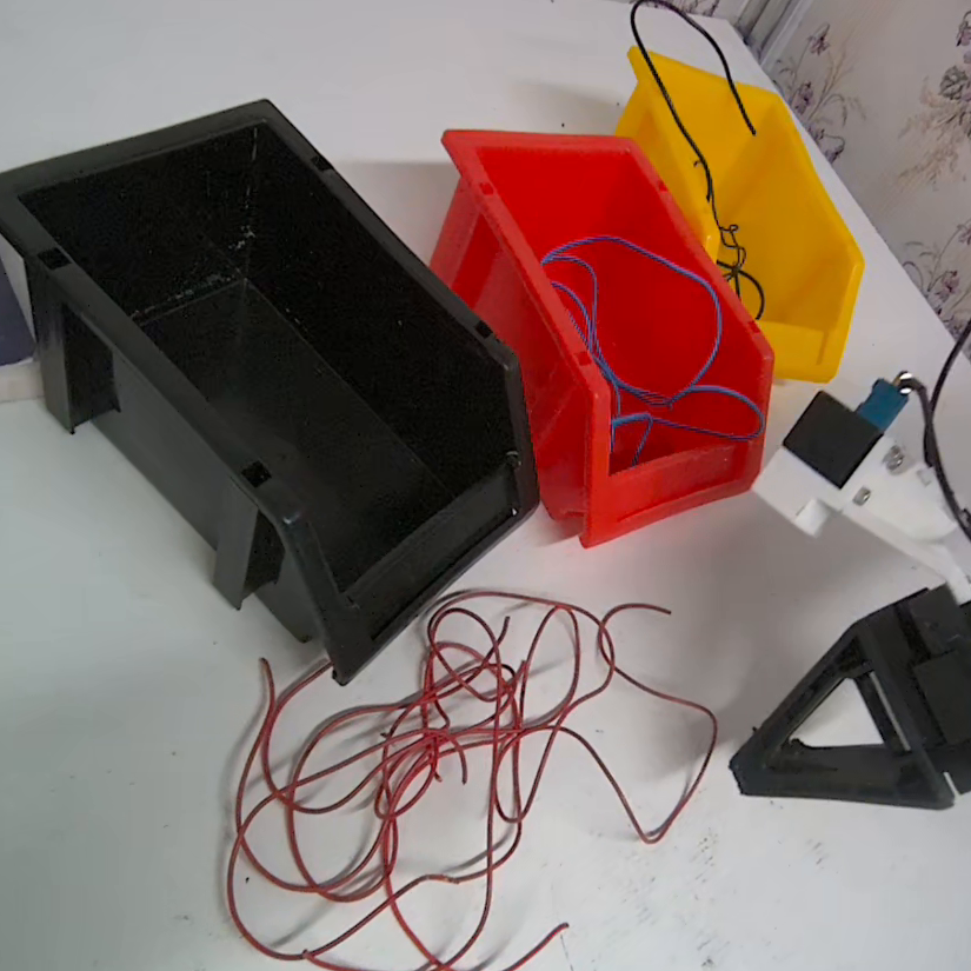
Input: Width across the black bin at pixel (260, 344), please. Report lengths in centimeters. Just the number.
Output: 12.7
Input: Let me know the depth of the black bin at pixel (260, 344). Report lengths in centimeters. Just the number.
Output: 35.5
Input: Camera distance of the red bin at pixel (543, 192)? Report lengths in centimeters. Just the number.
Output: 40.4
